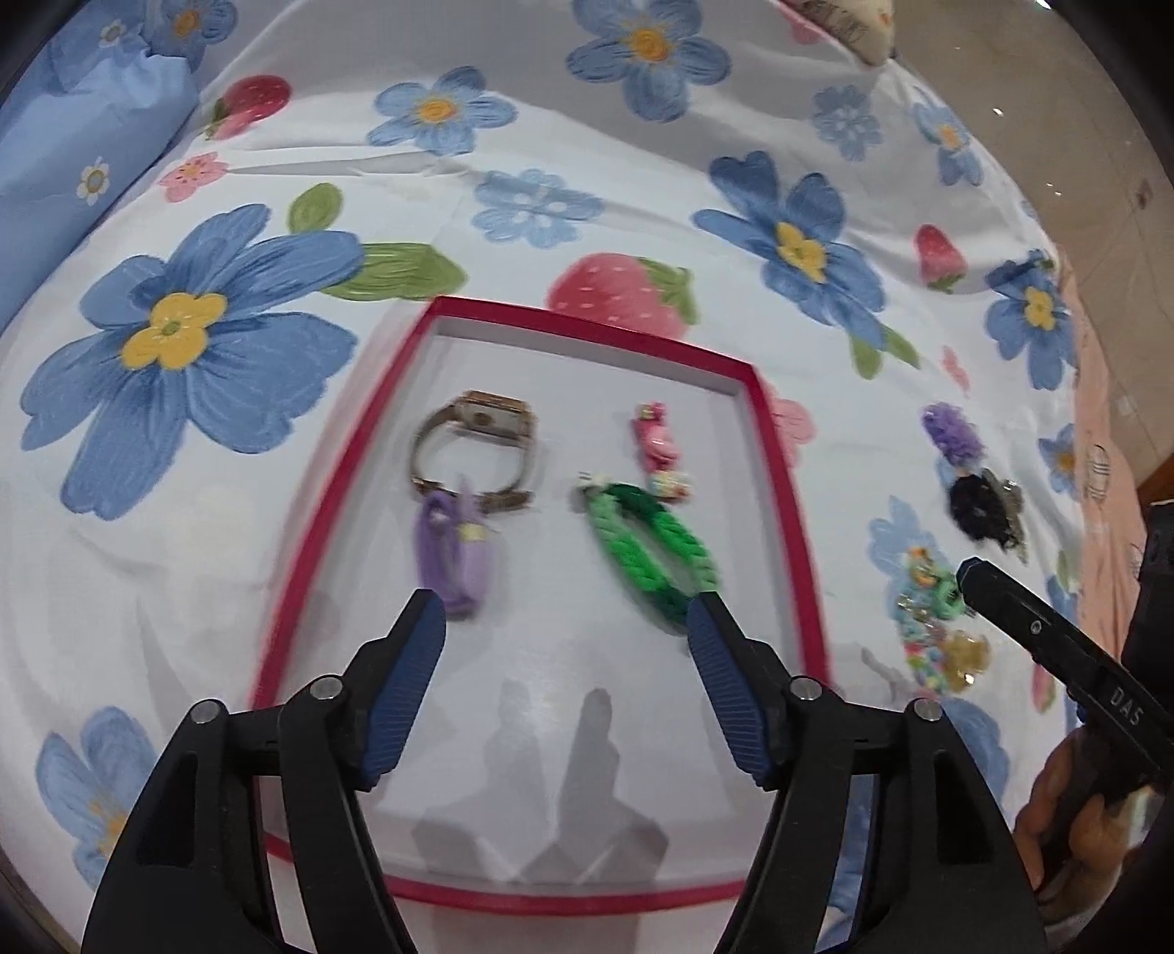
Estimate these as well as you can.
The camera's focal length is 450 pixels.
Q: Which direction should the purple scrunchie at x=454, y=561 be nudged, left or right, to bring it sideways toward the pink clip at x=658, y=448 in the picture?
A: right
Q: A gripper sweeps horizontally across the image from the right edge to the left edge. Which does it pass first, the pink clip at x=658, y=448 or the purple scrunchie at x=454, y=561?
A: the pink clip
